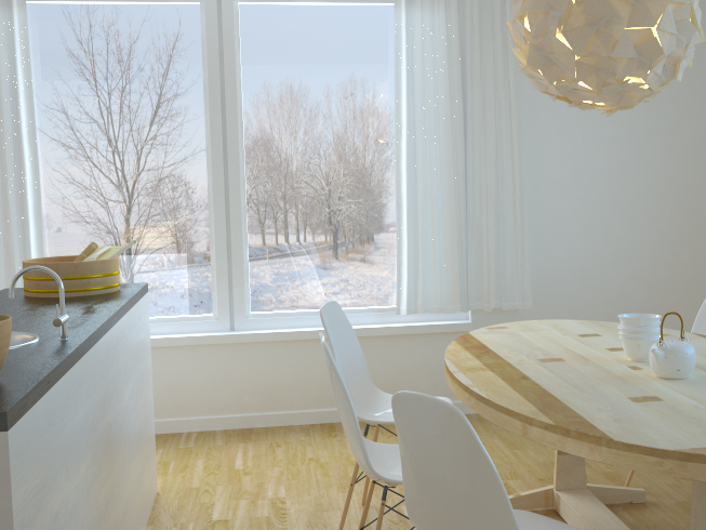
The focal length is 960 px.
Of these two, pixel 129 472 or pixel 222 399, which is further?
pixel 222 399

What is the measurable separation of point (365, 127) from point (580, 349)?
2.34 m

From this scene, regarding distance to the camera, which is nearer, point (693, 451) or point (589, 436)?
point (693, 451)

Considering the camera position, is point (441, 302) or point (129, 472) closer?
point (129, 472)

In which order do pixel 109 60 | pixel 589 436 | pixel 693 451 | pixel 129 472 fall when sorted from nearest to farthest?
pixel 693 451 < pixel 589 436 < pixel 129 472 < pixel 109 60

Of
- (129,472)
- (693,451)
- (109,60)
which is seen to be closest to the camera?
(693,451)

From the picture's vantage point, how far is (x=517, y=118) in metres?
5.38

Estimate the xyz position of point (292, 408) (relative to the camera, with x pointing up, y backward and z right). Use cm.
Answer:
(-81, -548, -34)

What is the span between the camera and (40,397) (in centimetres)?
223

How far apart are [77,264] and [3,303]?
311 mm

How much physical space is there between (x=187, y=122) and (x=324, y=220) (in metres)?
0.93

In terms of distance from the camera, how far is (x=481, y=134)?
5.36 metres

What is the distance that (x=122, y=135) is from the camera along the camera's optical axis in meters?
5.35

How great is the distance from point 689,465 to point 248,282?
355 cm

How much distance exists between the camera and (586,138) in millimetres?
5501

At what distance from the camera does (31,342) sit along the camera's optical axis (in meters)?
2.76

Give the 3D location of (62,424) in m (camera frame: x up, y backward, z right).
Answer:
(-0.40, -2.45, -0.72)

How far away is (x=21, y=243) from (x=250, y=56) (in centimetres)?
159

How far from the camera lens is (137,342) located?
3917 millimetres

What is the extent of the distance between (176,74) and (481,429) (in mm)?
2578

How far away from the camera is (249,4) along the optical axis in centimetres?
535

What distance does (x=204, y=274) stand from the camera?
215 inches

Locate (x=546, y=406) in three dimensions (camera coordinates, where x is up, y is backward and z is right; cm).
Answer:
(-41, -272, 56)
